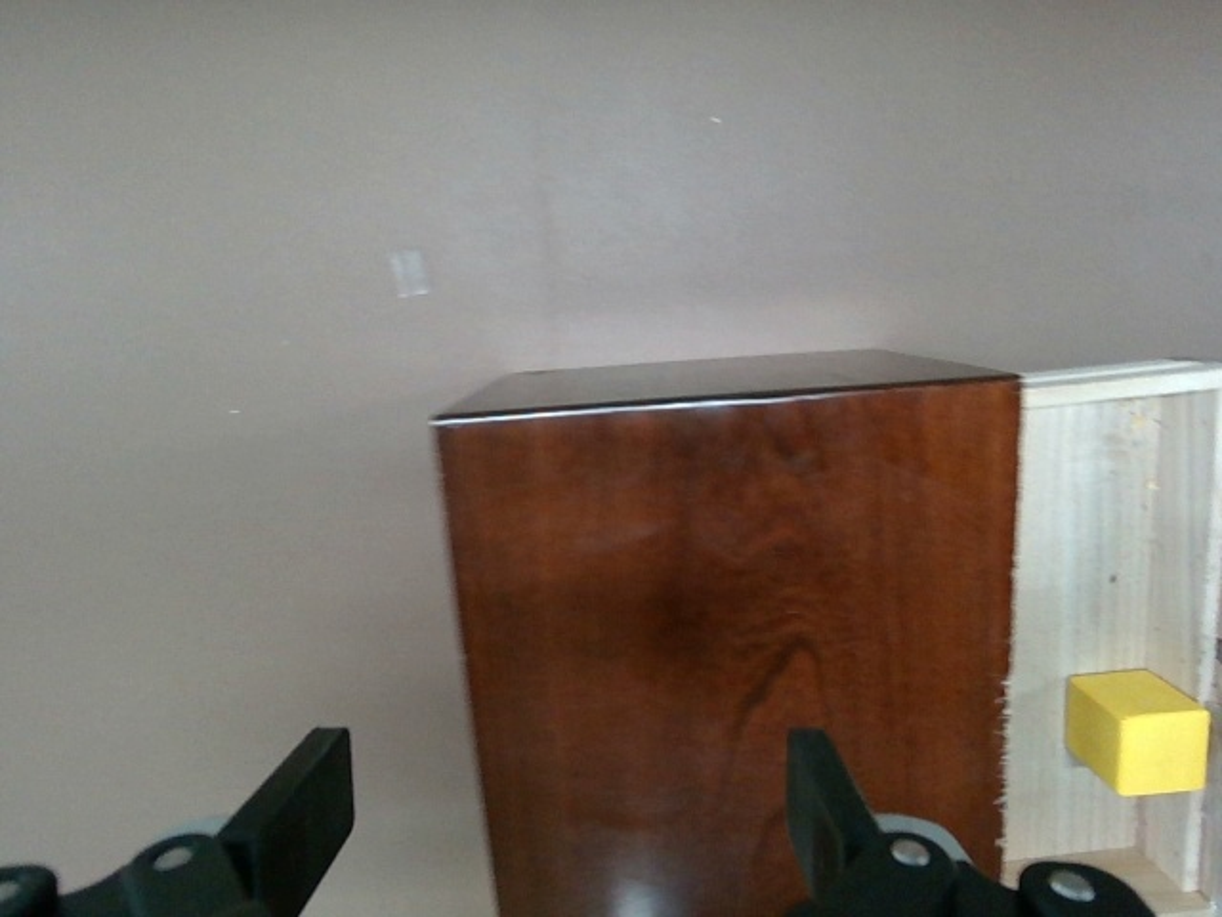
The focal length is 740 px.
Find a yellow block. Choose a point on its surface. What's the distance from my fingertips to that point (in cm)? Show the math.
Where the fingertips would meet: at (570, 746), depth ≈ 16.4 cm
Yellow block: at (1135, 730), depth ≈ 39.7 cm
Forward = object depth − fingertip depth = 39.7 − 16.4 = 23.3 cm
Right of the fingertips ≈ 29.1 cm
Down from the fingertips ≈ 8.1 cm
Total distance = √(forward² + right² + down²) = √(23.3² + 29.1² + 8.1²) = 38.1 cm
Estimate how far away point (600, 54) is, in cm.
47.7
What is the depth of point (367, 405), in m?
0.525
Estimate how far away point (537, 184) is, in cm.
49.4
